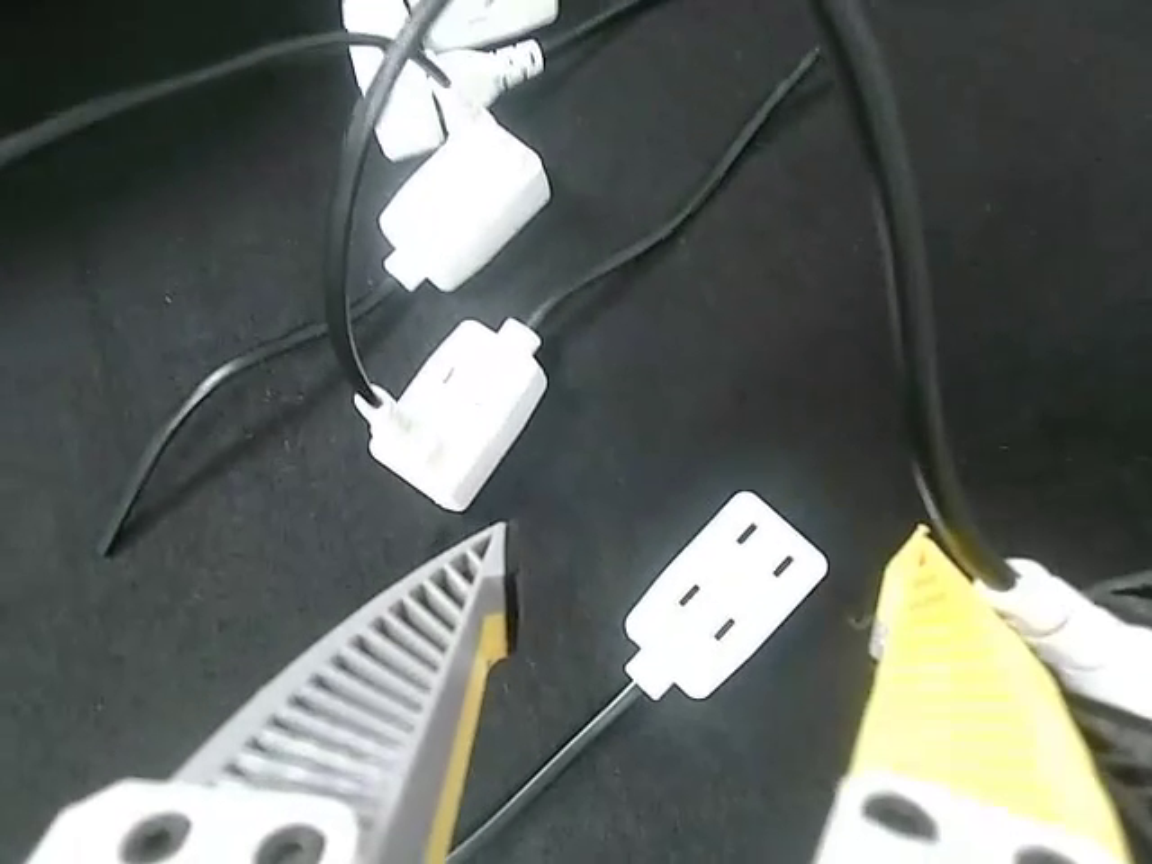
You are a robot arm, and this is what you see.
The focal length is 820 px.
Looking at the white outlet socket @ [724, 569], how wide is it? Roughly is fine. About 3 centimetres.
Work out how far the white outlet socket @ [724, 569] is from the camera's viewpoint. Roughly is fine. About 21 centimetres.
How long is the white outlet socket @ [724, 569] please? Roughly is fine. About 6 centimetres.
